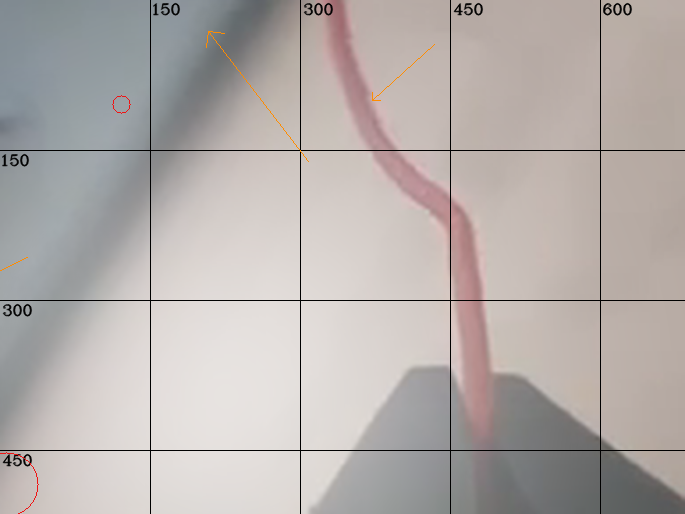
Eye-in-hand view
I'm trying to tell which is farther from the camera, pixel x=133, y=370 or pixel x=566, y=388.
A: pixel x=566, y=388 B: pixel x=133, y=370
B
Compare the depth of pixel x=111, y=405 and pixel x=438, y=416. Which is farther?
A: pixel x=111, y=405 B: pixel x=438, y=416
A
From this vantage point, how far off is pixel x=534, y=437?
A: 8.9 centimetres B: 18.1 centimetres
A
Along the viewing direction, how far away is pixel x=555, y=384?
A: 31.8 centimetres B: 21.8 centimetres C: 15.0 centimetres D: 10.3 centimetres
A
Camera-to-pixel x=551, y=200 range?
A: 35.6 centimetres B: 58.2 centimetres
A
